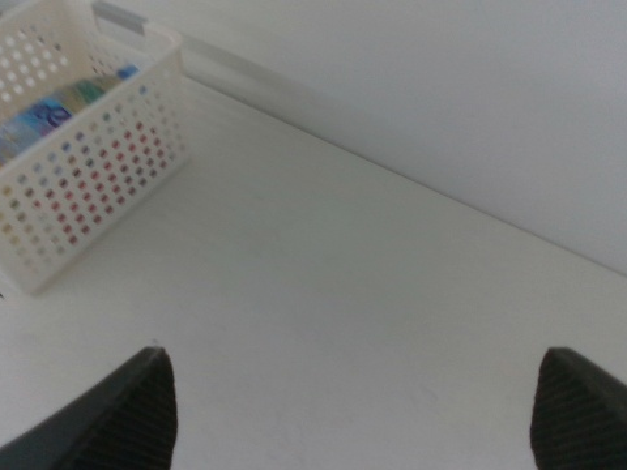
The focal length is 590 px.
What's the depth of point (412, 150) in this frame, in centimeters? 63.1 cm
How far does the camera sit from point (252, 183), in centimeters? 63.1 cm
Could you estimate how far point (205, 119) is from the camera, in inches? 27.4 in
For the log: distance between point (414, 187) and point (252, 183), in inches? 6.8 in
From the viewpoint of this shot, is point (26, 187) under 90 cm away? Yes
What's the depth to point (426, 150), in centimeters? 61.9 cm
